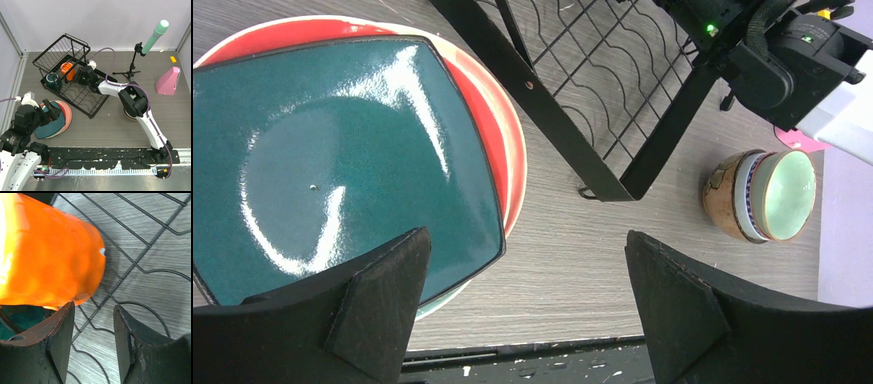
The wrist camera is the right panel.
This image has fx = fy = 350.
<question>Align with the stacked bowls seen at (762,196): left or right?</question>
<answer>right</answer>
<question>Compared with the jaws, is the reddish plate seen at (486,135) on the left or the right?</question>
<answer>left</answer>
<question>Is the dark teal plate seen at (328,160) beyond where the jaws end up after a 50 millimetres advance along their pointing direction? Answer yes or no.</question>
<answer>yes</answer>
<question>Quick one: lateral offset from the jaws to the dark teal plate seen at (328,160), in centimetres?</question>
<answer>left 12.9 centimetres</answer>
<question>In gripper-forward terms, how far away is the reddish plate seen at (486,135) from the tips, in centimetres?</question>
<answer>12.0 centimetres</answer>
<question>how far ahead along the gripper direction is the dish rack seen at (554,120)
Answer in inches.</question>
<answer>6.8 inches</answer>
